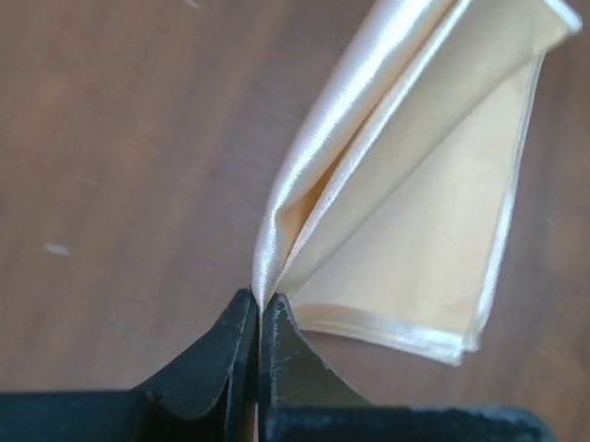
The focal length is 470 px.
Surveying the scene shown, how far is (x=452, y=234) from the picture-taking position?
302 mm

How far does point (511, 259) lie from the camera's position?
0.305 m

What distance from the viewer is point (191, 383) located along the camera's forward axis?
7.9cm

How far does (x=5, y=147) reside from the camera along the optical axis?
307mm

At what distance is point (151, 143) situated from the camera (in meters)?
0.311

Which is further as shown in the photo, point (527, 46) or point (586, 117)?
point (586, 117)

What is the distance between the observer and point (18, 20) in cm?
32.3

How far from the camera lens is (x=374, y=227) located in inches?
11.66

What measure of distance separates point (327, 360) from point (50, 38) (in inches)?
11.20

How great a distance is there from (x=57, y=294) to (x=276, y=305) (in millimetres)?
219

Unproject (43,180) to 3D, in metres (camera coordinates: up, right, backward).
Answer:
(0.026, -0.164, -0.304)

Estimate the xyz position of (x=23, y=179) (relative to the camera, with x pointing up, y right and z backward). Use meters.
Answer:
(0.027, -0.177, -0.304)

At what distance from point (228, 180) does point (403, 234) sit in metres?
0.117

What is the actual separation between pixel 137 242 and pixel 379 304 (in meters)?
0.157

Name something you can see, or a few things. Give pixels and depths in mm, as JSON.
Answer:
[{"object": "desk", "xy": [75, 112], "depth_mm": 313}, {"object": "napkin", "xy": [429, 173], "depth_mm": 305}]

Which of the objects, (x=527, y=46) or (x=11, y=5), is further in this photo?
(x=11, y=5)

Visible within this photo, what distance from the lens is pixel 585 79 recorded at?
1.085 feet
